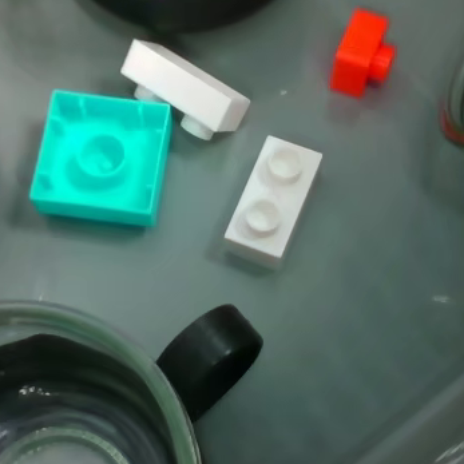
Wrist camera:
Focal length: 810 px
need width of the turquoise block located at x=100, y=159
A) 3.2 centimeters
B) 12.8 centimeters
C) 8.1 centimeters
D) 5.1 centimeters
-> A
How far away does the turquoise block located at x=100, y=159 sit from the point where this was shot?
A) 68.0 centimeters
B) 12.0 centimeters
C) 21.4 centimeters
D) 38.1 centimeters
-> C
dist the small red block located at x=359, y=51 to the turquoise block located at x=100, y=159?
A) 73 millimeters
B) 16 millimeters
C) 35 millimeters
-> A
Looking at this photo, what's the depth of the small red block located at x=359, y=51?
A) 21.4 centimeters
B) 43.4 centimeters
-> A
